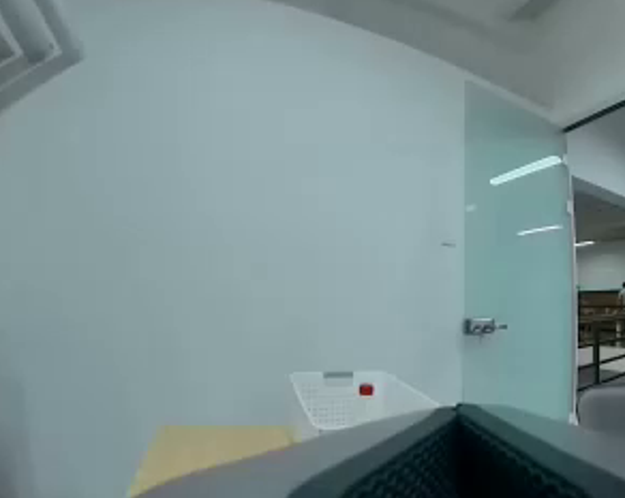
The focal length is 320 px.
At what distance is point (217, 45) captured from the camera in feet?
4.677

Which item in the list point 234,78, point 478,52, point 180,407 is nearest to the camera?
point 180,407

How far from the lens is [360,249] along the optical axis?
1.435 m

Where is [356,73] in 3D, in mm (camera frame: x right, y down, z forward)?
(166, -877, 1532)

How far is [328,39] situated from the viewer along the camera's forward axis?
153.0 centimetres

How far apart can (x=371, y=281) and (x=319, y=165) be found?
556 millimetres

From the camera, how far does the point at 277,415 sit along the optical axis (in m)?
1.292

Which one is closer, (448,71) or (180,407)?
(180,407)

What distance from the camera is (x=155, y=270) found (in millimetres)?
1292

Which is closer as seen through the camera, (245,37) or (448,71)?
(245,37)

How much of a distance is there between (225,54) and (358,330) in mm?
1356

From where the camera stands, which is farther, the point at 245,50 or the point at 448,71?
the point at 448,71

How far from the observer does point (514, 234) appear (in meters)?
1.543

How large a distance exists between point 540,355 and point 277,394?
1399 millimetres

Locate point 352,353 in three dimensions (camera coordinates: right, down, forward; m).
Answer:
(0.150, 0.447, 1.371)

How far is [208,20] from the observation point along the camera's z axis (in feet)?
4.696

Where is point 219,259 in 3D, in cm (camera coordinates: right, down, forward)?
(-36.0, 4.1, 133.7)

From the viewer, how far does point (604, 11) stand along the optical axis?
1.366 m

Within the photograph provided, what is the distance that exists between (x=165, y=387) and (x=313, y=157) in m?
1.089

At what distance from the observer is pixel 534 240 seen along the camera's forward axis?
61.02 inches

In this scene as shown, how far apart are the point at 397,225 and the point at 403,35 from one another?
133.9 cm

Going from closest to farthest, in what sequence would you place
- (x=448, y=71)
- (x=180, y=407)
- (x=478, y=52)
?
(x=180, y=407) → (x=448, y=71) → (x=478, y=52)

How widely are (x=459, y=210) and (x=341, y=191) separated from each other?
622 mm
